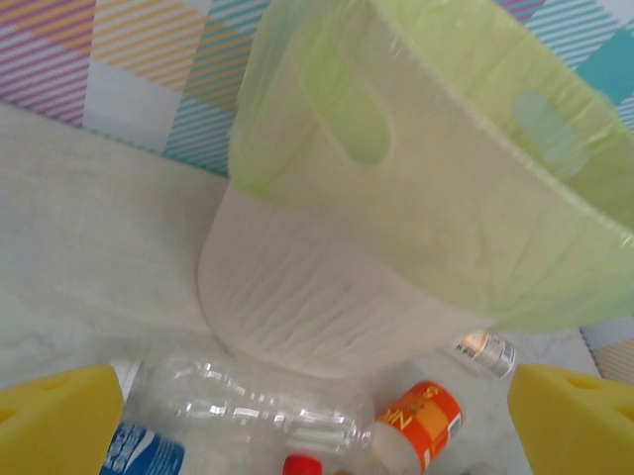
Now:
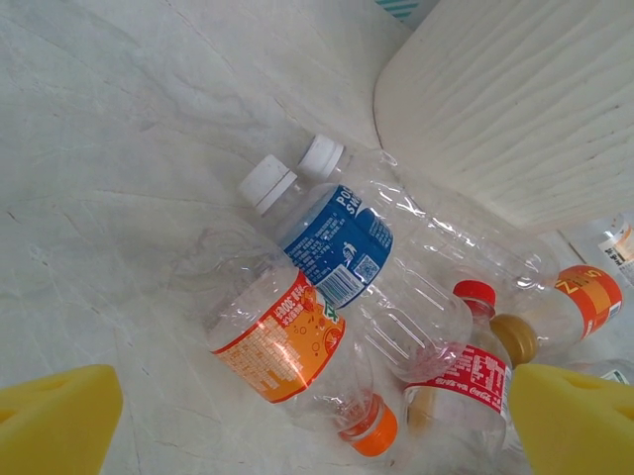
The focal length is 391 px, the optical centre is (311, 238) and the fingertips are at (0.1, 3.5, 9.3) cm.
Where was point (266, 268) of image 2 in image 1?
out of view
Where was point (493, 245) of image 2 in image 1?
[307, 415]
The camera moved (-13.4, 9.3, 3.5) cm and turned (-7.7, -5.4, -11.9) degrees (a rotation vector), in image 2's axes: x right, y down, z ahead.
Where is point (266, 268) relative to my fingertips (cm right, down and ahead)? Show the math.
In image 1: out of view, so can't triangulate
Estimated depth: about 17.9 cm
Right of the camera = (x - centre x) * depth / focal length = (266 - 311) * 17.9 / 391 = -2.1 cm
Down from the camera = (y - centre y) * depth / focal length = (268 - 238) * 17.9 / 391 = 1.4 cm
From the fingertips = (right, down, depth) - fingertips = (-2.1, 1.4, 17.9) - (0.1, 3.5, 9.3) = (-2.2, -2.1, 8.6) cm
Between the fingers? no
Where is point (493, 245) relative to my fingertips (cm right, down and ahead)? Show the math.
In image 1: (307, 415)
Lens distortion: small
With the camera's turn undone = (307, 415) rotated by (7.7, 5.4, 11.9) degrees = (314, 355)
Disparity in x = 314 - 493 = -179 px
Pixels from centre = 314 - 311 = 3 px
Depth = (focal length * move right - pixels from centre * move ahead) / disparity = (391 * (-13.4) - 3 * 3.5) / (-179) = (-5239.4 - 10.5) / (-179) = -5249.9 / (-179) = 29.3 cm
Right of the camera: about 13.8 cm
Down from the camera: about 0.5 cm
From the fingertips = (right, down, depth) - fingertips = (13.8, 0.5, 29.3) - (0.1, 3.5, 9.3) = (13.7, -3.0, 20.0) cm
Between the fingers? no
